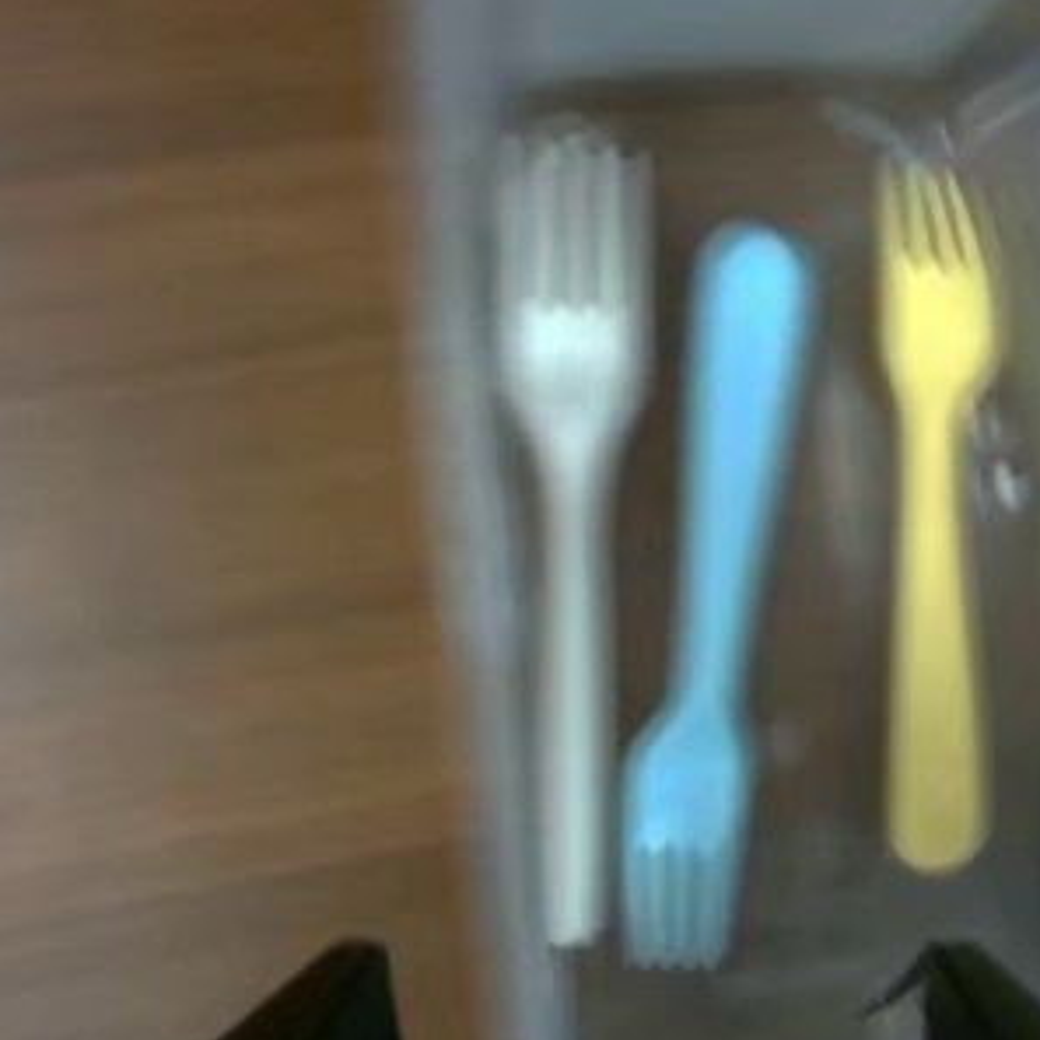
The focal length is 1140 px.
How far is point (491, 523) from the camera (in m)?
0.249
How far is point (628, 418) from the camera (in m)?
0.253
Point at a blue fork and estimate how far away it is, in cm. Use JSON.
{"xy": [754, 274], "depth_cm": 25.5}
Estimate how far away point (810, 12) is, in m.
0.246
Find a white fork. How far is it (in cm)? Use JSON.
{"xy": [576, 187], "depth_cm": 24.8}
